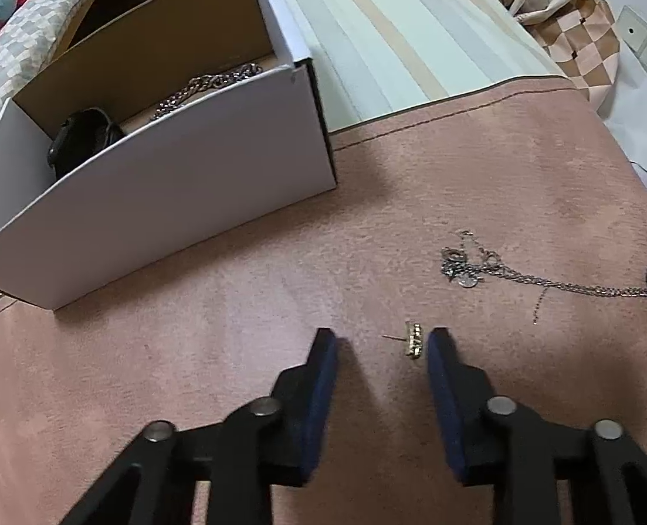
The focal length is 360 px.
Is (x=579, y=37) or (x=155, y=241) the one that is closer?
(x=155, y=241)

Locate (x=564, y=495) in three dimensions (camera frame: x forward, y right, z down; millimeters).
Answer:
(91, 86, 92)

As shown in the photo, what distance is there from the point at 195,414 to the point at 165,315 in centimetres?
4.4

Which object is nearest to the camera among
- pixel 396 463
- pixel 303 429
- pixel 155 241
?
pixel 303 429

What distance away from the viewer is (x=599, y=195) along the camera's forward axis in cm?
12.9

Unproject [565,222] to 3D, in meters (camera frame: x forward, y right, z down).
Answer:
(0.128, 0.103, -0.016)

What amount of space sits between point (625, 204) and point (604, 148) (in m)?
0.034

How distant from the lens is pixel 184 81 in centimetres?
19.0

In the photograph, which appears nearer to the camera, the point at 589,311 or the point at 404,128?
the point at 589,311

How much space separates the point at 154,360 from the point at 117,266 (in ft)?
0.148

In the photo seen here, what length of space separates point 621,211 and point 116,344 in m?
0.245

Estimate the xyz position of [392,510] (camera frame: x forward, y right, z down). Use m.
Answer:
(0.105, 0.021, 0.089)

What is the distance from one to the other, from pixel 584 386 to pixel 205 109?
0.162 m

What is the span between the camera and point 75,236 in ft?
0.384

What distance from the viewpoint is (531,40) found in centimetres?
18.1

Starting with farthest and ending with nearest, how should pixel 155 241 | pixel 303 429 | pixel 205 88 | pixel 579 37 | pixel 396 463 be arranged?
pixel 579 37, pixel 205 88, pixel 155 241, pixel 396 463, pixel 303 429

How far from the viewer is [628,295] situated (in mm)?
111

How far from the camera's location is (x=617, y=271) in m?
0.116

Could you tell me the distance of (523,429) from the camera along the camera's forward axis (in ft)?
0.200

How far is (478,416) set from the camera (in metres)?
0.071

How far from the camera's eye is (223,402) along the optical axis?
129 millimetres

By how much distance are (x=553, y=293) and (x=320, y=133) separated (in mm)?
108

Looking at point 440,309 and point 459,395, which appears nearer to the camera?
point 459,395
